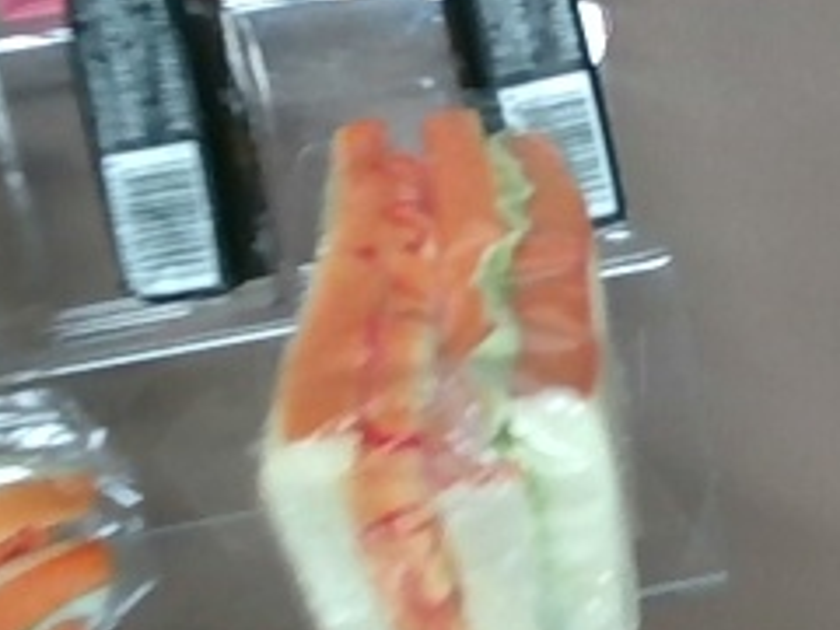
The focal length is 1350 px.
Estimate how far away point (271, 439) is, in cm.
18.8
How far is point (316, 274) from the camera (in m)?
0.227
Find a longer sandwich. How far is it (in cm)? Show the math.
Pixel: (446, 502)
Edge pixels: (268, 500), (619, 456)
Apparent size = √((619 - 268)² + (500 - 456)²) = 354 px
True size ≈ 5.0 cm
Distance = focal length · true size / apparent size = 1350 · 5.0 / 354 = 19.1 cm
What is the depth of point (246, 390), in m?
0.430
